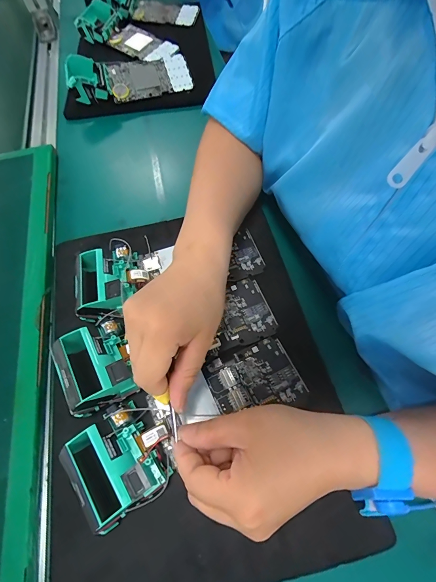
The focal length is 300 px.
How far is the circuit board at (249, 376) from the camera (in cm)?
26.9
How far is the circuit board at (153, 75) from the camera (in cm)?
48.6
